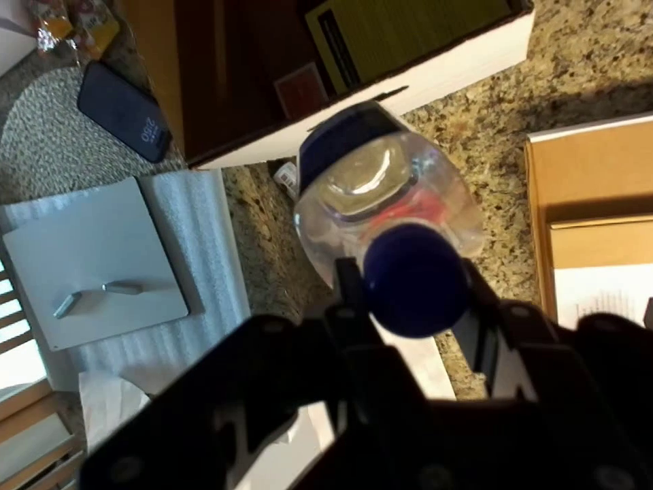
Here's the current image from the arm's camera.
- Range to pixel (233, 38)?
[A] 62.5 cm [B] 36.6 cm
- A
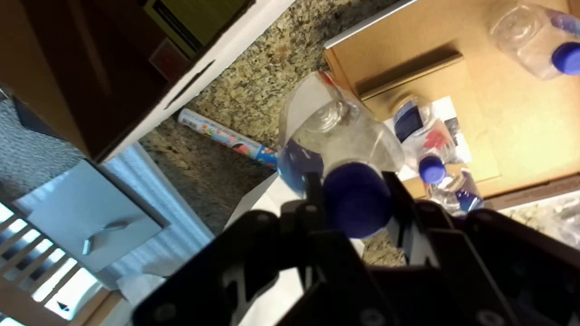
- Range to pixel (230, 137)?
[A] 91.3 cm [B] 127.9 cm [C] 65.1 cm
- C
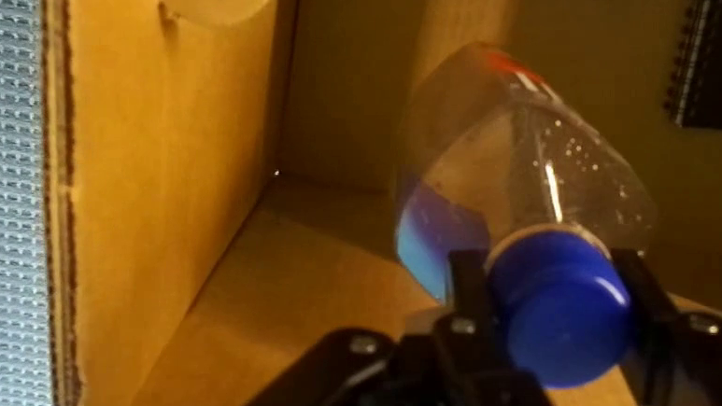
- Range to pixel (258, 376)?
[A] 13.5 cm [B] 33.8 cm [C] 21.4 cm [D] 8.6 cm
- C
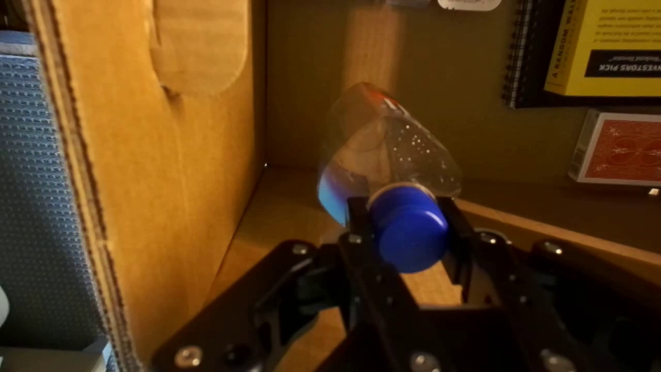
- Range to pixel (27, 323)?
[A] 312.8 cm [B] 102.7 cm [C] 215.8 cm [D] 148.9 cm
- D
